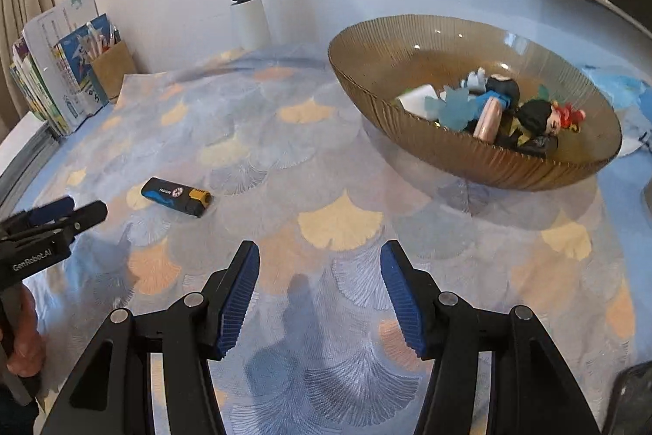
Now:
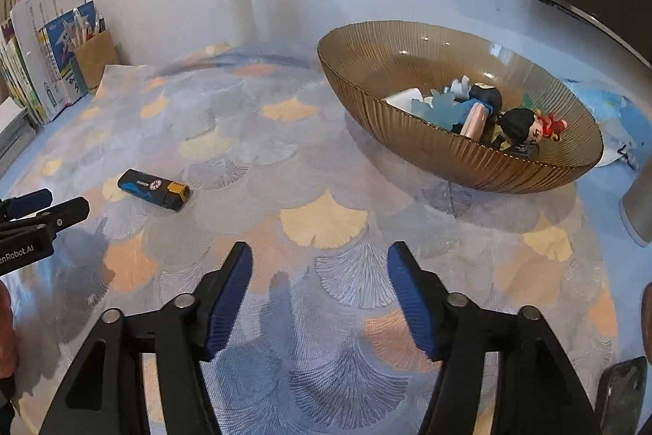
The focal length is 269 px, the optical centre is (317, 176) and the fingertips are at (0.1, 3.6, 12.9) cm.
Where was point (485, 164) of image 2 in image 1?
[497, 163]
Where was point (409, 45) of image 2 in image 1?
[422, 40]
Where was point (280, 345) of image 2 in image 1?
[297, 345]
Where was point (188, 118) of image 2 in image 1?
[208, 124]
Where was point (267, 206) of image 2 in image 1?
[285, 210]
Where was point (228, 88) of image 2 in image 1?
[246, 93]
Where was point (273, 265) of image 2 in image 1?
[292, 267]
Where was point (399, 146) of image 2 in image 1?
[412, 147]
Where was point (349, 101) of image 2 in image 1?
[361, 103]
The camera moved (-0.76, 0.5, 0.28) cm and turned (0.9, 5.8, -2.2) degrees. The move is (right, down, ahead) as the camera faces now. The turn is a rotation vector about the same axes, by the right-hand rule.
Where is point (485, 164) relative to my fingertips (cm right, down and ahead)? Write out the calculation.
Match in image 1: (497, 163)
Lens distortion: too large to triangulate
Depth by eye ~ 11.4 cm
Right of the camera ~ 8.3 cm
Down from the camera ~ -0.6 cm
From the fingertips = (right, down, depth) - fingertips = (8.3, -0.6, 11.4) - (0.1, 3.6, 12.9) = (8.2, -4.2, -1.5) cm
Between the fingers? no
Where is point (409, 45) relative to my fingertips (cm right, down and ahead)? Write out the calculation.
Match in image 1: (422, 40)
Lens distortion: too large to triangulate
Depth by eye ~ 28.2 cm
Right of the camera ~ 11.0 cm
Down from the camera ~ -15.6 cm
From the fingertips = (right, down, depth) - fingertips = (11.0, -15.6, 28.2) - (0.1, 3.6, 12.9) = (10.9, -19.2, 15.3) cm
Between the fingers? no
